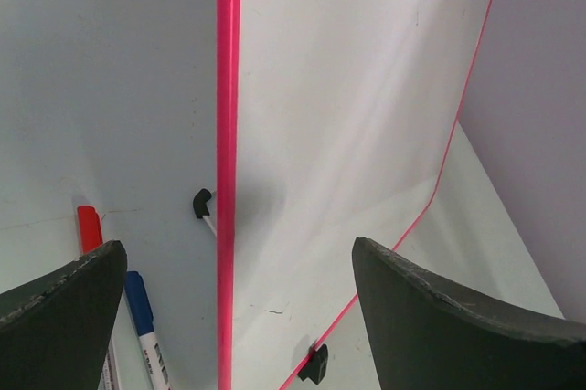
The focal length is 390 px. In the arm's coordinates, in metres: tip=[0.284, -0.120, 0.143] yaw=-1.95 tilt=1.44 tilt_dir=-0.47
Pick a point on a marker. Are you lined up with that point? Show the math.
Marker: pixel (146, 342)
Going straight down, the gripper lands at: (224, 258)
Error right in the picture ≈ 0.017 m, ignoring height (the point only appears left of the landing spot because of the viewpoint)
Error up in the picture ≈ -0.010 m
Picture right, in the arm's axes = (cos(yaw), sin(yaw)) = (cos(-1.95), sin(-1.95)) = (-0.370, -0.929)
Picture up, in the arm's axes = (-sin(yaw), cos(yaw)) = (0.929, -0.370)
Move = error right · picture right + error up · picture up = 0.017 · (-0.370, -0.929) + (-0.010) · (0.929, -0.370) = (-0.016, -0.012) m
Target = tip + move = (0.284, -0.120) + (-0.016, -0.012) = (0.268, -0.132) m
Distance to move = √((-0.016)² + (-0.012)²) = 0.02000 m
Lined up (within 0.02 m)? 0.02000 ≥ 0.02, so no
